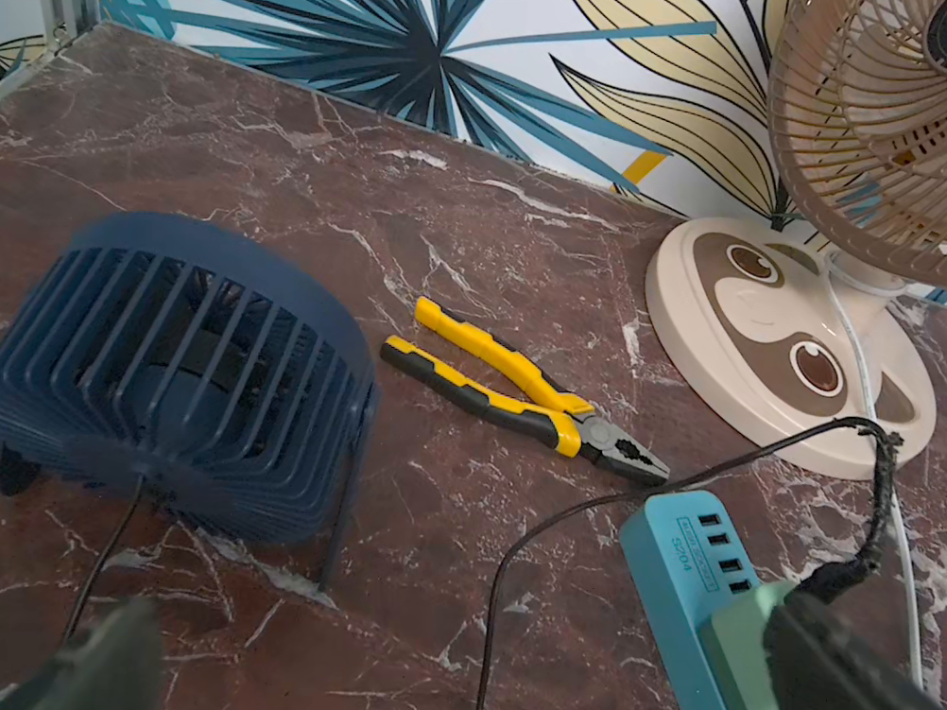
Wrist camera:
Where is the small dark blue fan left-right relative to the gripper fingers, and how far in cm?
9.0 centimeters left
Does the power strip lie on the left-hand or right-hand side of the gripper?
right
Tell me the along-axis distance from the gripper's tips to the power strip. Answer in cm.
15.7 centimeters
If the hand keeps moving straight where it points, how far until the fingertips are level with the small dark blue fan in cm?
10.6 centimeters
